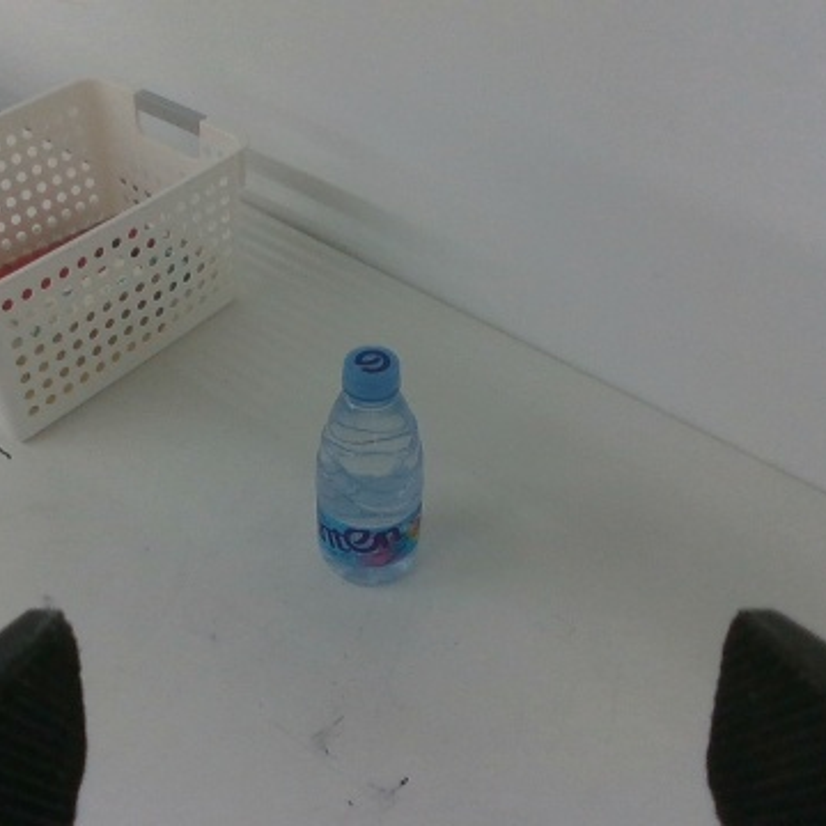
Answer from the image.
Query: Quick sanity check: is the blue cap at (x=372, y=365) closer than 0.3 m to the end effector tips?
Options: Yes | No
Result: No
